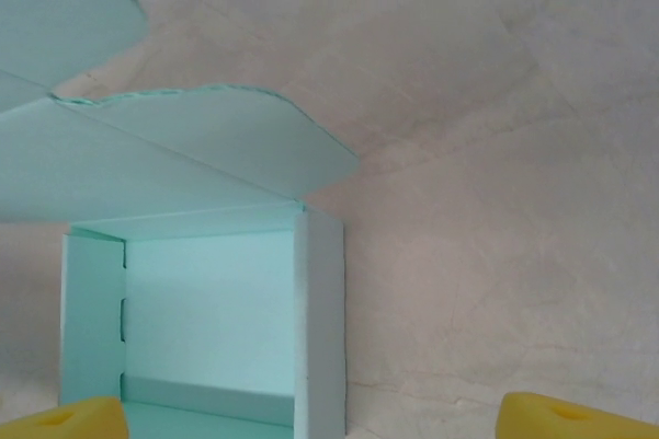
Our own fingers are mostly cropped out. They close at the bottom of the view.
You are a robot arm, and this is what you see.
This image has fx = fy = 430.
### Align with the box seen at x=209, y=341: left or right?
left

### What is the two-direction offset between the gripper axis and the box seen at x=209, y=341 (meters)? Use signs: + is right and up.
[-0.053, -0.074]

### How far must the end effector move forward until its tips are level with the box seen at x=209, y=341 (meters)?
0.123

